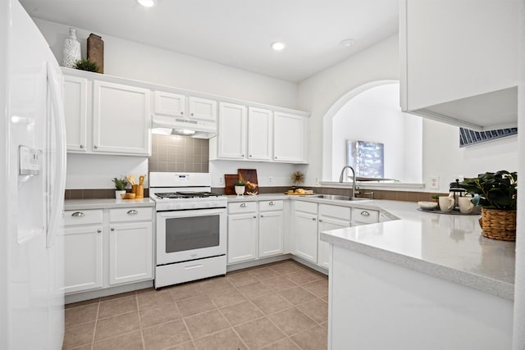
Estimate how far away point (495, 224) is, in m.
0.977
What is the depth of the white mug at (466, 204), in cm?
163.5
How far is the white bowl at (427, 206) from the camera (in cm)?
183.5
